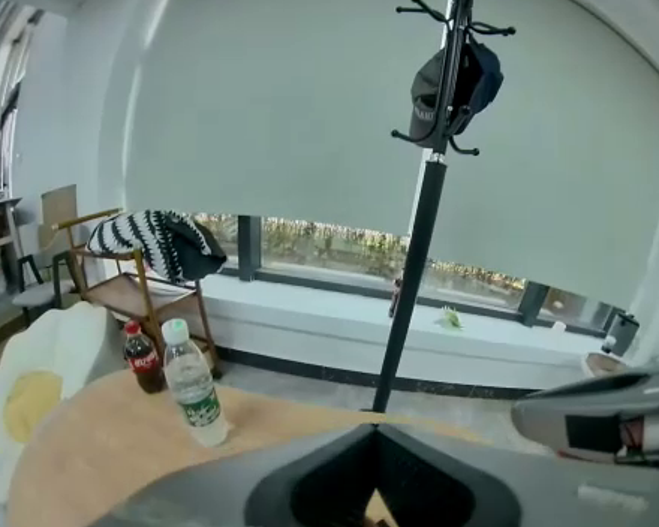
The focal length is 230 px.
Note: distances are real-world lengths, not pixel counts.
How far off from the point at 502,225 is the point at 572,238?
0.470m

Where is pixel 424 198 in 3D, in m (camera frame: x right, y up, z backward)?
(0.216, 0.159, -0.500)

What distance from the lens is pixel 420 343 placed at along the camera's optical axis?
91.8cm

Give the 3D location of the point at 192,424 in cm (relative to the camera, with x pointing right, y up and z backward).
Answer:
(-22.3, -23.2, -27.4)

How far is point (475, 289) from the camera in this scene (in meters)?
1.174

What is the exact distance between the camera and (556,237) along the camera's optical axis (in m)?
0.832

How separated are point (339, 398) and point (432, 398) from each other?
503 millimetres

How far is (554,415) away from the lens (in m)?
0.068

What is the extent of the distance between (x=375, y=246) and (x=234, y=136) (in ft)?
2.957

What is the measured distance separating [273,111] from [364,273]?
3.088 feet

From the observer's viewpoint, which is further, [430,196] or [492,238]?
[492,238]

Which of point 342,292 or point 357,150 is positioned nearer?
point 357,150

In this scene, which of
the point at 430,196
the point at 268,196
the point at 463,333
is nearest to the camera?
the point at 430,196

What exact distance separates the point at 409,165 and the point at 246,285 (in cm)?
100.0

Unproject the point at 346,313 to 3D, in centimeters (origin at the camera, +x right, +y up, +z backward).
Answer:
(7.4, -22.3, -98.8)

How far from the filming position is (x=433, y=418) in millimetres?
844

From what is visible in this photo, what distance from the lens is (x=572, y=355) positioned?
747 mm

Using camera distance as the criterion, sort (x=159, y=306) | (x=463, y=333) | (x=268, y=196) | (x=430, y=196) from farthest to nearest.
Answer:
(x=268, y=196)
(x=463, y=333)
(x=159, y=306)
(x=430, y=196)

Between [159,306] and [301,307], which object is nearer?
[159,306]

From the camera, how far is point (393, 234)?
1.025 meters

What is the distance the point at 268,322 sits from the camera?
3.368ft

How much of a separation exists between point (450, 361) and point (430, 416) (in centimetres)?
29.8

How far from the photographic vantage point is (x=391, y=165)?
956mm
